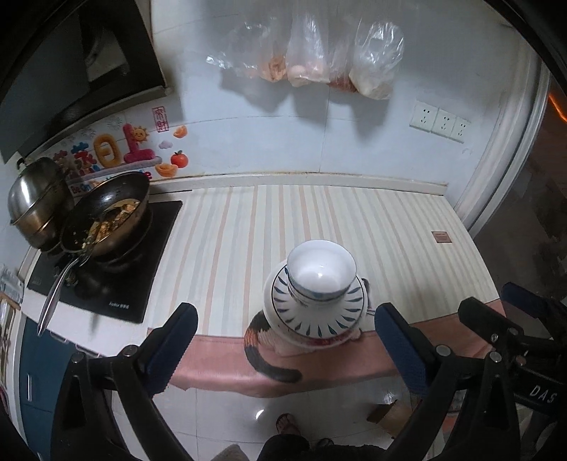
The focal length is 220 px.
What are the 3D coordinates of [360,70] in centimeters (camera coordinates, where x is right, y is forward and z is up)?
(14.3, 31.9, 33.6)

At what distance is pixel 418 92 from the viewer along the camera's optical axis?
424 mm

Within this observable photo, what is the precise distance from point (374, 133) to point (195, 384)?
753mm

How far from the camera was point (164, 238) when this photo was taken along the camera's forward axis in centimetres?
51.7

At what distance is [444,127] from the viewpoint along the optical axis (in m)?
0.494

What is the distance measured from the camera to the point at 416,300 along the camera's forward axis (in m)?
0.428

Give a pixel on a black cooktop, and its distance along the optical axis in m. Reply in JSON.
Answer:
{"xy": [117, 279], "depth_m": 0.424}

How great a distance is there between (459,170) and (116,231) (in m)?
1.080

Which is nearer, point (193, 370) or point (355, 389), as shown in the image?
point (193, 370)

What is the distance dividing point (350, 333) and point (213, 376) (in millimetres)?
257

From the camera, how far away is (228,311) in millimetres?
404

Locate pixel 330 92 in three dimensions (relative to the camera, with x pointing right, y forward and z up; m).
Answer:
(0.108, 0.453, 0.373)

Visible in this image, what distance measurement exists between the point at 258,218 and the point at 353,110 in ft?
1.286

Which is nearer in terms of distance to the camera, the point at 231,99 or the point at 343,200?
the point at 231,99

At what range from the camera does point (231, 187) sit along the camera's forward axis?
2.166 feet

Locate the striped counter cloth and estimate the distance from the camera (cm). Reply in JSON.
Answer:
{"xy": [247, 231], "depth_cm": 54.3}

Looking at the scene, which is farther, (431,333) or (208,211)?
(208,211)

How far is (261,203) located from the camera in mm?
612

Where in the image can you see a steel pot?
(35, 205)

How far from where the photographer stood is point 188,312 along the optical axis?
0.325 feet
